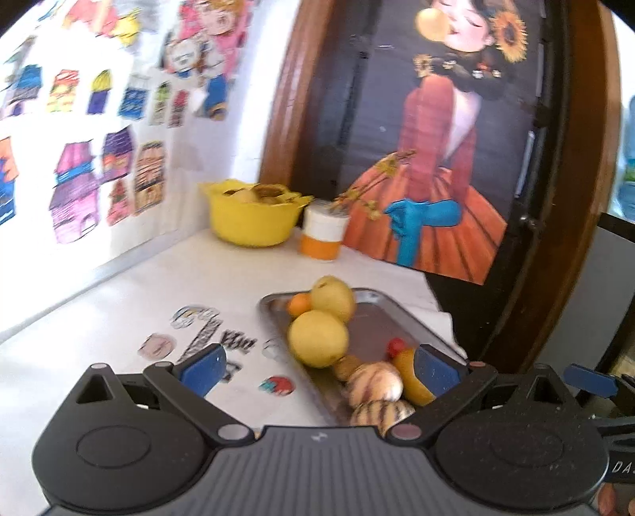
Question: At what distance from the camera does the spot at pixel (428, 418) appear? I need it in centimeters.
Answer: 6.3 cm

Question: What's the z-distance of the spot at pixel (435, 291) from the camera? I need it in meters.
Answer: 0.970 m

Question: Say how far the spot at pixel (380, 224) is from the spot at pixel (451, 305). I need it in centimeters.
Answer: 40.3 cm

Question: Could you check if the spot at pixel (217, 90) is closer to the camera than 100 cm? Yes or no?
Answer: Yes

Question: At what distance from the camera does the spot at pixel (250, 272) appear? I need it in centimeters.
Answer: 45.5 cm

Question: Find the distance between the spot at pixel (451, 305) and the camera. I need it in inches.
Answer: 38.9 in

